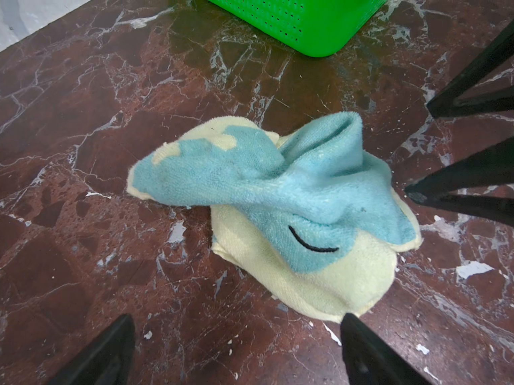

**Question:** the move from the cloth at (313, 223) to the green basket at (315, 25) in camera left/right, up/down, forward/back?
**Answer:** Right by 3 cm / up by 18 cm / forward by 9 cm

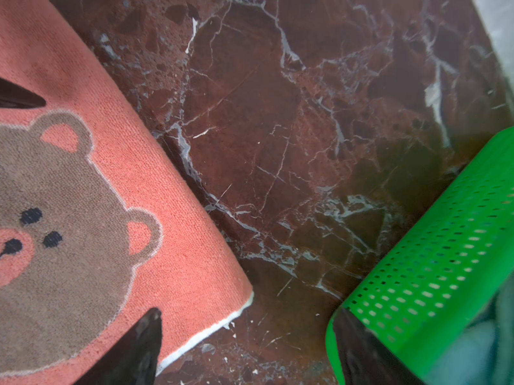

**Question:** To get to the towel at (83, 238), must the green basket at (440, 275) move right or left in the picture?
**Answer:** Left

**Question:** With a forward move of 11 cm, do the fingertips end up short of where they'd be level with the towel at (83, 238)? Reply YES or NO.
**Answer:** NO

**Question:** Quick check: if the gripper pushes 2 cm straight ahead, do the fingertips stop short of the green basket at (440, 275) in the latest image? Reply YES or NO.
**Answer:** YES

